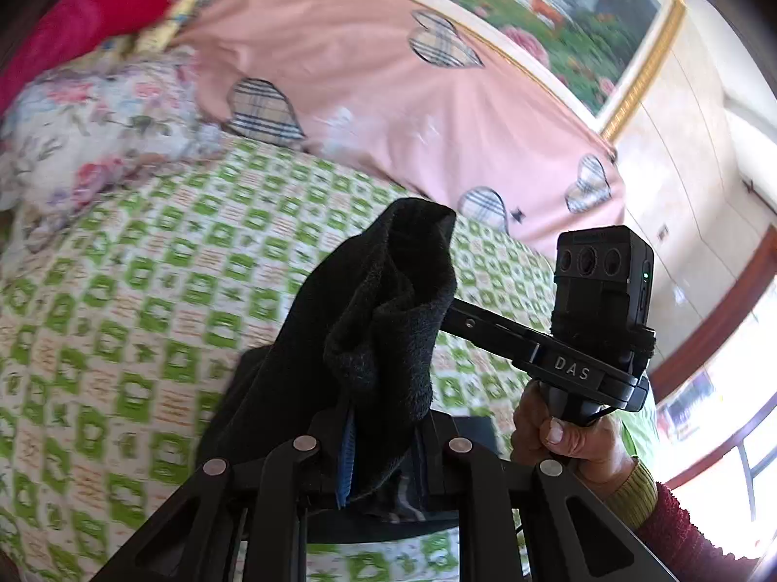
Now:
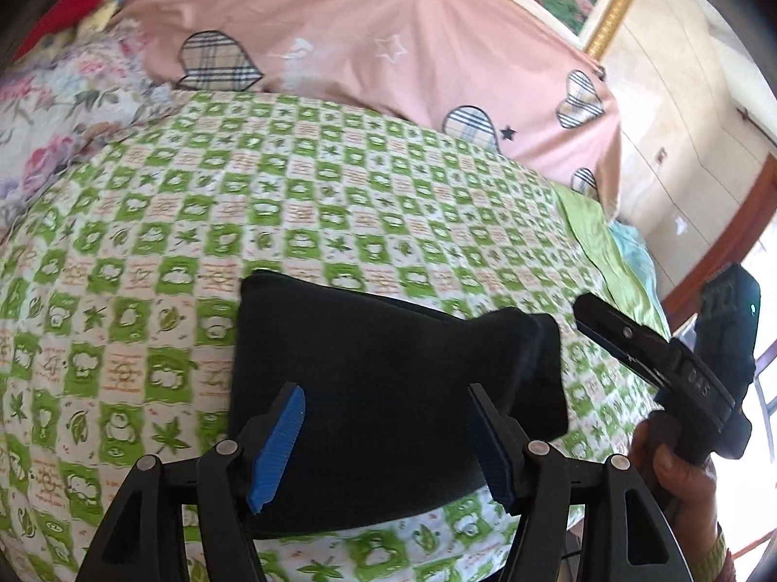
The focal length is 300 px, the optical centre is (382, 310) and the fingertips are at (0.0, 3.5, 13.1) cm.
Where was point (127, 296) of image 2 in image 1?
[177, 339]
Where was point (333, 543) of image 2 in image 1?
[336, 558]
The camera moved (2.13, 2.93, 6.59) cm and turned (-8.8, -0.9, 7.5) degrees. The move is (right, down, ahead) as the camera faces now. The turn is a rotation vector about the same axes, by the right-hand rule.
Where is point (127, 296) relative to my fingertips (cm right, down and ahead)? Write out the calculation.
Same point in image 1: (177, 339)
Lens distortion: too large to triangulate
Depth by eye ≈ 18.7 cm
Right of the camera ≈ -21.8 cm
Down from the camera ≈ -1.2 cm
Offset = (right, down, depth) − fingertips = (-21.8, -1.2, 18.7) − (0.0, 3.5, 13.1) = (-21.8, -4.7, 5.6) cm
Between the fingers? no
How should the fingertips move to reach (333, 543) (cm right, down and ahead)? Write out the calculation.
Same point in image 1: (336, 558)
Lens distortion: too large to triangulate
Depth by eye ≈ 14.5 cm
Right of the camera ≈ -3.1 cm
Down from the camera ≈ 14.7 cm
Offset = (right, down, depth) − fingertips = (-3.1, 14.7, 14.5) − (0.0, 3.5, 13.1) = (-3.1, 11.2, 1.4) cm
Between the fingers? no
